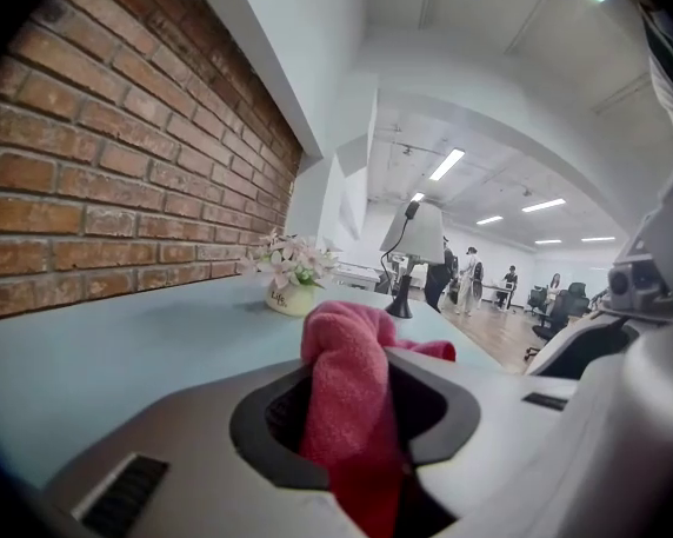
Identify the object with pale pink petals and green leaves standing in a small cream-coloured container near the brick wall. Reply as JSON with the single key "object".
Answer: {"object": "potted flowers"}
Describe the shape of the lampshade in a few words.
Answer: A tapered cone, narrower at the top
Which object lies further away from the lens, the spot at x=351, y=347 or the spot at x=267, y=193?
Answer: spot at x=267, y=193
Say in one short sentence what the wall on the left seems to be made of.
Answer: The wall on the left seems to be made of reddish-brown bricks.
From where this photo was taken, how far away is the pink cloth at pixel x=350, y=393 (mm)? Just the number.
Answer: 68
